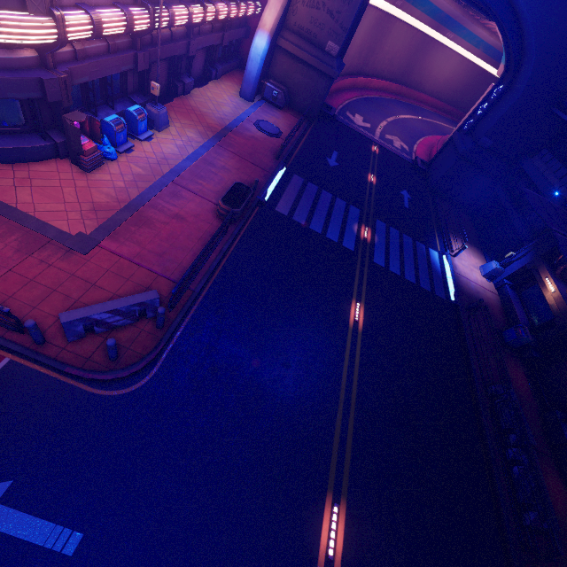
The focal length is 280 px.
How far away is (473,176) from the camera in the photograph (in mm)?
24703

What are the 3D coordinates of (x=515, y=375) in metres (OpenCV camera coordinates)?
(12.05, 4.77, 14.75)

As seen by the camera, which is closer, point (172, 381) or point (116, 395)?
point (116, 395)

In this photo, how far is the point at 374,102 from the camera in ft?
124

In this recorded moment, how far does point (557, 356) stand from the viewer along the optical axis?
1454cm

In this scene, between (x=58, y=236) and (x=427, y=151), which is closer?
(x=58, y=236)

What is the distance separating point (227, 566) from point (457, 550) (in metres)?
7.26

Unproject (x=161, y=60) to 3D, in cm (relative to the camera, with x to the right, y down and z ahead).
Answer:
(-685, -1254, 1595)

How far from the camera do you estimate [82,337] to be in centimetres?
806

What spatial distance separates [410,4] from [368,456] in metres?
46.9

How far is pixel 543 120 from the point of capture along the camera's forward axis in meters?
21.2

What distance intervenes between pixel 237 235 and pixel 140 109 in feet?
26.1

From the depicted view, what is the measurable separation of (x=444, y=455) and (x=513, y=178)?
2341 centimetres

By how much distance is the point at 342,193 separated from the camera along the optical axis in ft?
64.1

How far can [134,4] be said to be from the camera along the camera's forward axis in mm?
11758

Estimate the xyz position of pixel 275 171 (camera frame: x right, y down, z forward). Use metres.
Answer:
(-0.47, -6.92, 17.52)

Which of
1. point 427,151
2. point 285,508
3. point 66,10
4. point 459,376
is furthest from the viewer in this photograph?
point 427,151

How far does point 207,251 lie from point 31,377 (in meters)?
6.72

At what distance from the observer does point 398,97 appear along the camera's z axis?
147 ft

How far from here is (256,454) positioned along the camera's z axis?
27.1ft

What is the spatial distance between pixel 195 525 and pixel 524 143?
31.4 m

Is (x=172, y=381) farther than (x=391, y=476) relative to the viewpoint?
No

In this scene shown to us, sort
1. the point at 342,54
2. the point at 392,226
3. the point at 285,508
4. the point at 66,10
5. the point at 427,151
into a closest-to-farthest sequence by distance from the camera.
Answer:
the point at 285,508, the point at 66,10, the point at 392,226, the point at 342,54, the point at 427,151
